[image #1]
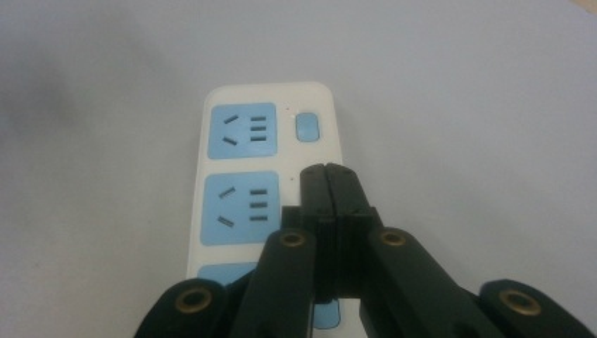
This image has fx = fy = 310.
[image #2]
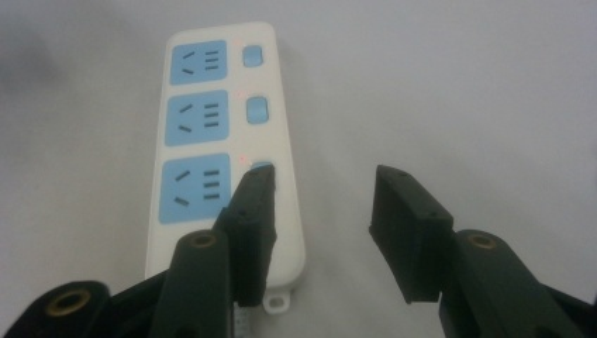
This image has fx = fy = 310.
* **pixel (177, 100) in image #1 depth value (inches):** 8.0
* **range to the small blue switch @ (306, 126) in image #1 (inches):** 6.2
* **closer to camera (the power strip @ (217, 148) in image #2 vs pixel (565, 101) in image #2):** power strip @ (217, 148) in image #2
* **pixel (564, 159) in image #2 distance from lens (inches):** 7.1
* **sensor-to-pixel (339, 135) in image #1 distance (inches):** 7.5
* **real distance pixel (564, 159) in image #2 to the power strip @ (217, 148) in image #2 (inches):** 7.9
